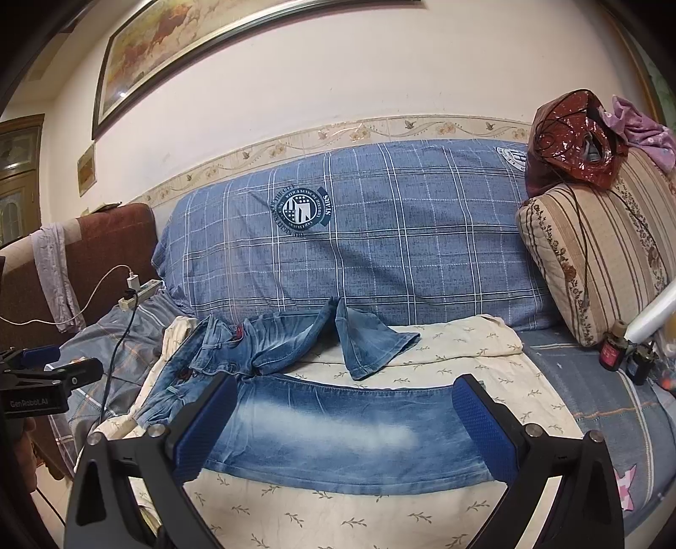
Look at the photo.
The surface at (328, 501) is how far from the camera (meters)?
About 0.231 meters

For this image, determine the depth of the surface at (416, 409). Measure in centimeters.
About 33.4 centimeters

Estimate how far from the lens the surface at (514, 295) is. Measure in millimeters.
About 502 millimeters

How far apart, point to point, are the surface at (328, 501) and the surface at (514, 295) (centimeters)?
About 54.9 centimeters

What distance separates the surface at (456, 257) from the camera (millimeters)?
About 537 millimeters

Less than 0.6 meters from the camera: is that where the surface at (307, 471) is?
Yep

